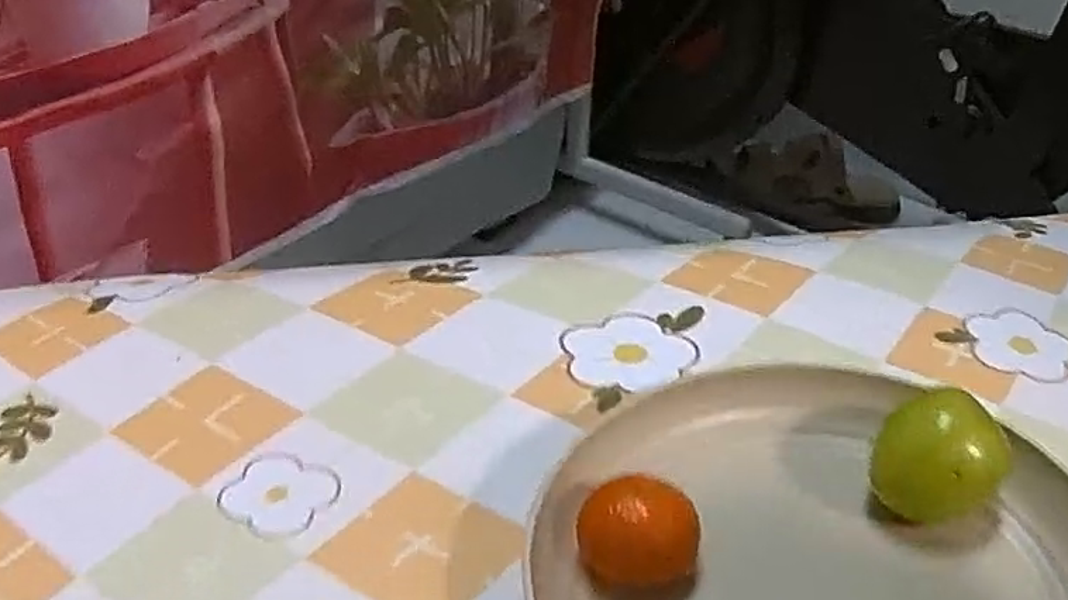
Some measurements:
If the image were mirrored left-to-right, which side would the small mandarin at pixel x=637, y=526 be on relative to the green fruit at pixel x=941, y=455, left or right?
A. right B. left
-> A.
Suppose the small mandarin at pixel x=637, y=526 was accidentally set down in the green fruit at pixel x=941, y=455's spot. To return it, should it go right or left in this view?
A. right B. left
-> B.
